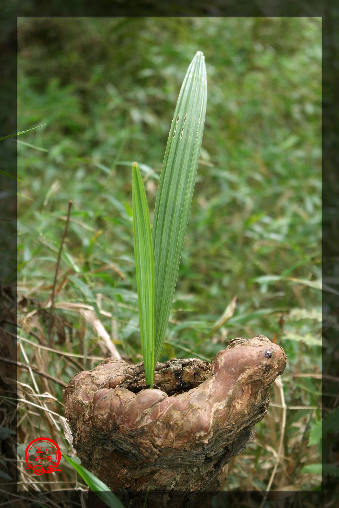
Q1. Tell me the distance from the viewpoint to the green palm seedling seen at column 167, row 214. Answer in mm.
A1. 541 millimetres

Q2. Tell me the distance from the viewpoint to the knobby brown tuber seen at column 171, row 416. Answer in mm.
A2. 467 millimetres

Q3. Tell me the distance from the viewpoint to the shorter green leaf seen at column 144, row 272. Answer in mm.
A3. 532 millimetres

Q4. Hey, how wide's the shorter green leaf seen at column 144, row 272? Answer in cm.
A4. 1.5 centimetres

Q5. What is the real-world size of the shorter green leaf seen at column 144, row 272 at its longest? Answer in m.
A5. 0.197 metres

